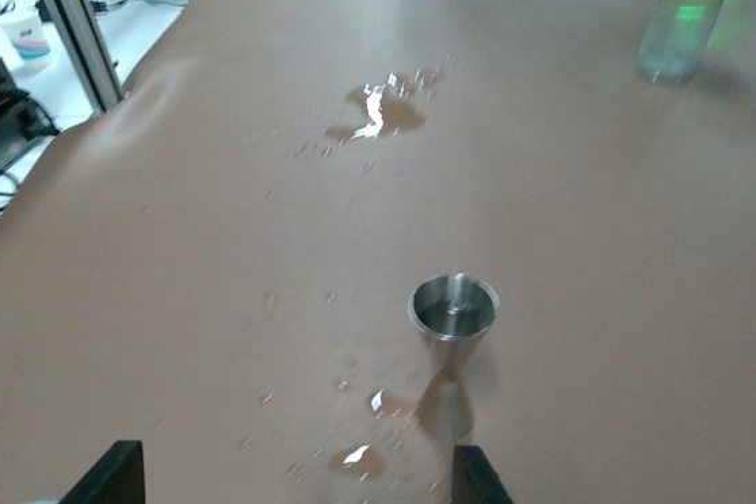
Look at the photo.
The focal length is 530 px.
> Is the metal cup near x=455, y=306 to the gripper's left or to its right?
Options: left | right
right
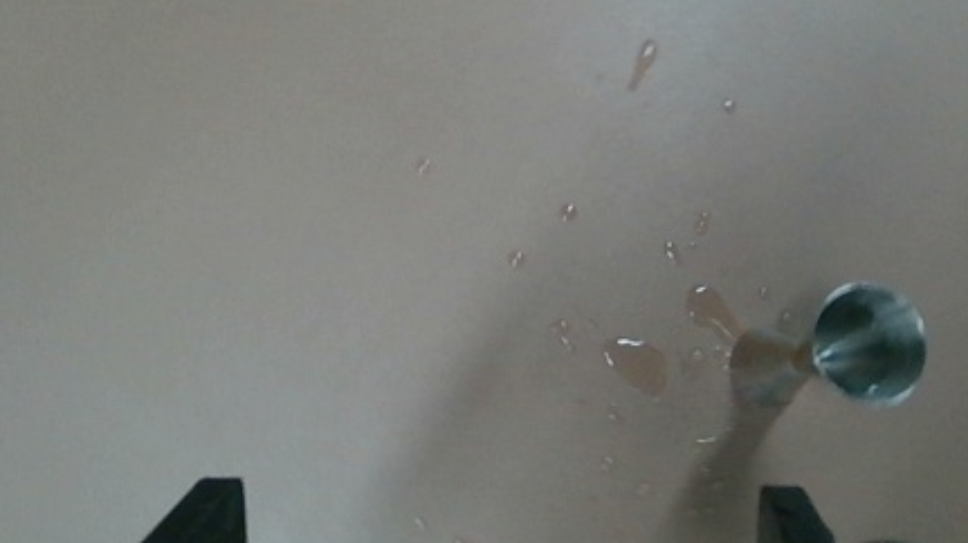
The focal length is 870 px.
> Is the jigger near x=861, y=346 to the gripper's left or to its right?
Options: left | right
right
